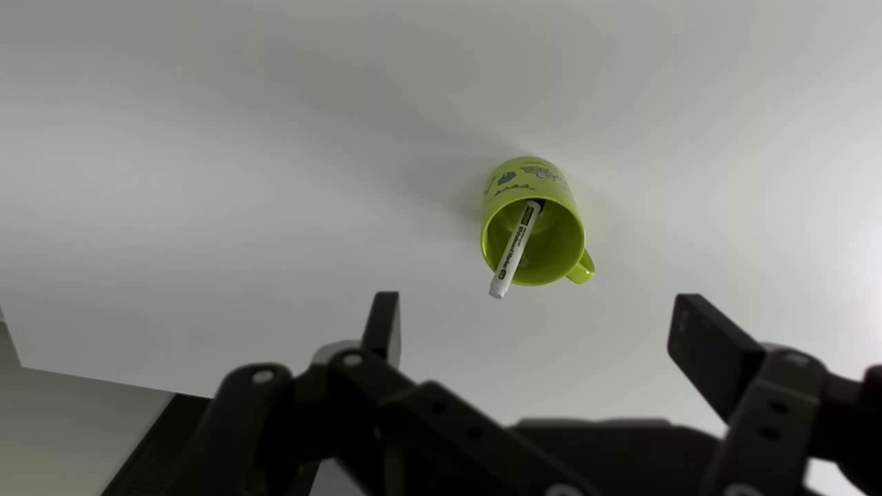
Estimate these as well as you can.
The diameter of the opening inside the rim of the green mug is 8.2 centimeters.
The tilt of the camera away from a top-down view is 29 degrees.
